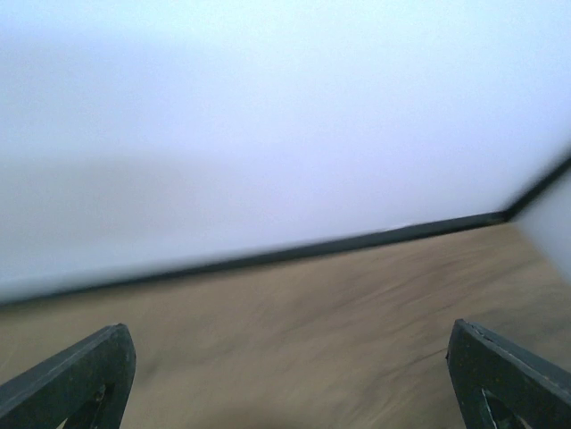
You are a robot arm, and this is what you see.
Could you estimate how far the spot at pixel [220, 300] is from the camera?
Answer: 0.422 metres
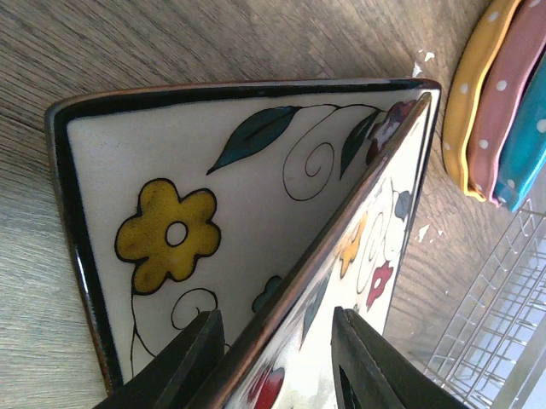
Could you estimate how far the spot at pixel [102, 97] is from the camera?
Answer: 0.095 metres
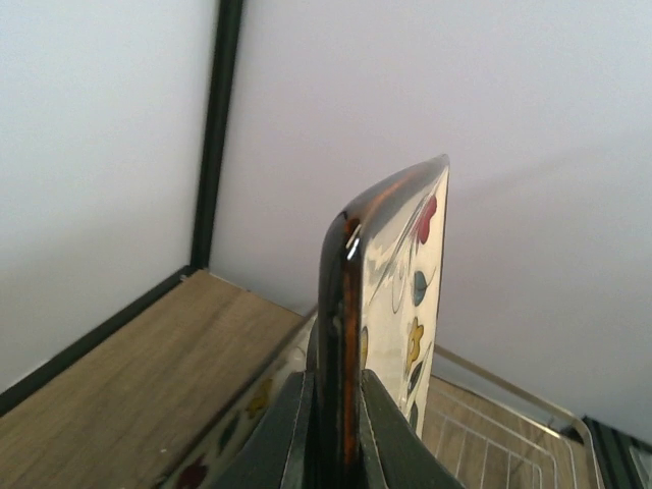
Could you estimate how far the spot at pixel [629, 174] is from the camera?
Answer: 0.494 metres
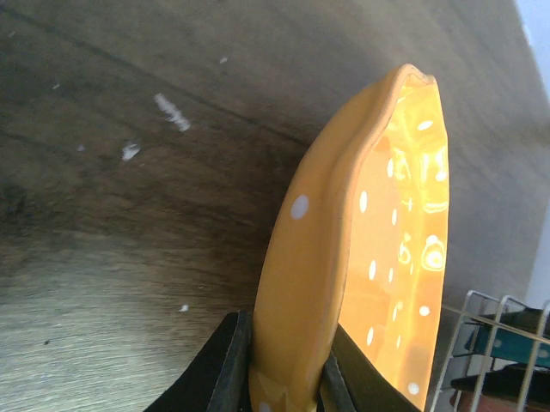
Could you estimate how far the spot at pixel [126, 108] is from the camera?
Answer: 0.104 metres
